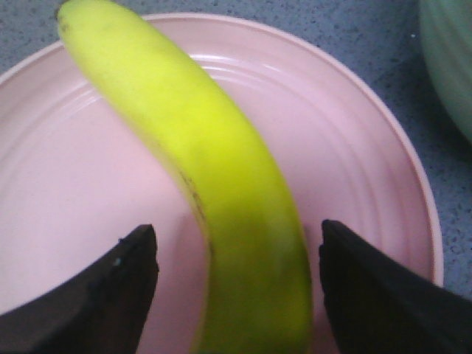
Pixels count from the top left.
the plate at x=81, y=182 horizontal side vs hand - Left
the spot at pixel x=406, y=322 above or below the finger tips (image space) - Below
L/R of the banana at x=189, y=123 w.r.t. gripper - Left
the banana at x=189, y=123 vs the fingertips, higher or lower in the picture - Higher
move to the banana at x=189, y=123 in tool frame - Left: 0.015 meters, up: 0.041 meters, forward: 0.024 meters
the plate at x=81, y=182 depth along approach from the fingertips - 0.054 meters
